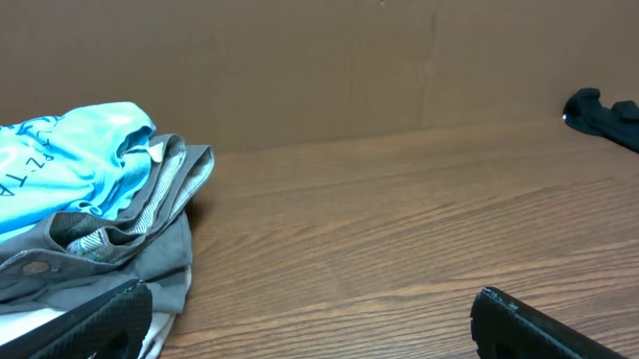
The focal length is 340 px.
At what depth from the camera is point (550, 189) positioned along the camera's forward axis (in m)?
0.475

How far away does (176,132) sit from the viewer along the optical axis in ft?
1.851

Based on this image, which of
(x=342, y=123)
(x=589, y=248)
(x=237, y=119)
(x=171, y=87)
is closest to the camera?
(x=589, y=248)

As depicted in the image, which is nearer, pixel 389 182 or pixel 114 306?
pixel 114 306

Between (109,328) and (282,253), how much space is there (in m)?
0.299

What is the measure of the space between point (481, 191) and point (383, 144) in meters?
0.199

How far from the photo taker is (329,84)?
23.15 inches

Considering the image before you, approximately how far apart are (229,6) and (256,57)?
8.1 centimetres

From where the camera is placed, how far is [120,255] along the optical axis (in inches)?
10.39

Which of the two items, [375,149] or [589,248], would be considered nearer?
[589,248]

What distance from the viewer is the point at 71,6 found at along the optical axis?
439mm

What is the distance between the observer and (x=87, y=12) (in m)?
0.446

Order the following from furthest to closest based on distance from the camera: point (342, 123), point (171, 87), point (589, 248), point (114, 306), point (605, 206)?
point (342, 123), point (171, 87), point (605, 206), point (589, 248), point (114, 306)

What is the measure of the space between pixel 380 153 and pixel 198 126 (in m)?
0.313

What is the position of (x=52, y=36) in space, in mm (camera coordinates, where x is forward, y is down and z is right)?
(450, -195, -362)

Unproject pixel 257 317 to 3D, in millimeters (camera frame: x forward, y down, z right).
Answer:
(297, 122, -55)

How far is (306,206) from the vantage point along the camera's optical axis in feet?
1.480

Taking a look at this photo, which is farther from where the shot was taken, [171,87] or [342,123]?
[342,123]

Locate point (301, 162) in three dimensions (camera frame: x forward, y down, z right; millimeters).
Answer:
(565, -29, -30)

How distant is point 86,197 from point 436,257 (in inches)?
13.74

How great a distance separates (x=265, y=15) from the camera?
0.505 metres

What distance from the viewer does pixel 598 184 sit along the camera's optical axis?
0.486 m

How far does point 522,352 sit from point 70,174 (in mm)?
372
